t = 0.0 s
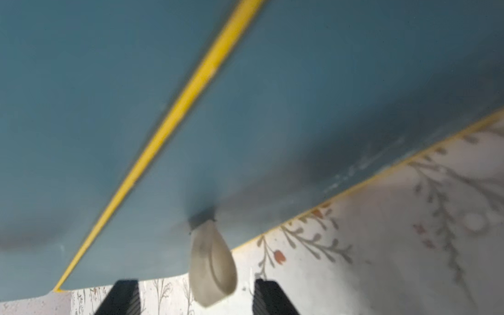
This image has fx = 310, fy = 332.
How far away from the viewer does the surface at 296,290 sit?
Around 130mm
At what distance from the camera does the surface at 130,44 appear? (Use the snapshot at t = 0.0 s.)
Around 34mm
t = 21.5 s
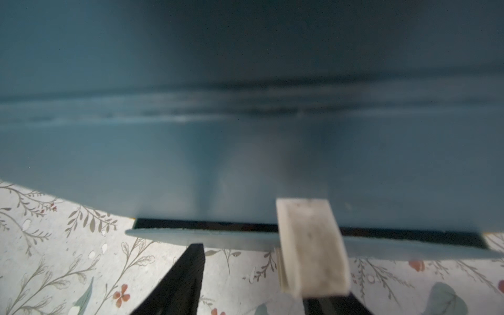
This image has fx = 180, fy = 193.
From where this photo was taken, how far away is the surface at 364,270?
Around 138mm
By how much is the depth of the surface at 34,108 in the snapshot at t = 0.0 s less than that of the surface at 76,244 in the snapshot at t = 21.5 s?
137mm
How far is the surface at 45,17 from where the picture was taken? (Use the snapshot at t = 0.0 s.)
Around 29mm
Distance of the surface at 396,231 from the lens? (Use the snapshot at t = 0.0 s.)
Around 102mm
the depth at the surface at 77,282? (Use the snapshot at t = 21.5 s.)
Around 157mm
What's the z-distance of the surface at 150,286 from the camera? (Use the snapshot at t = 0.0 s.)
Around 249mm
